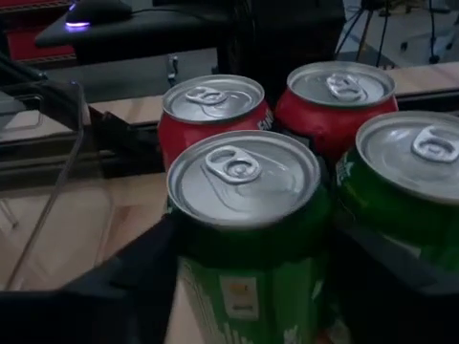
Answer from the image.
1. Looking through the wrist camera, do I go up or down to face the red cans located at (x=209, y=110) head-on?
Go up.
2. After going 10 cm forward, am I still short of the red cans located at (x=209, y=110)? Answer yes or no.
no
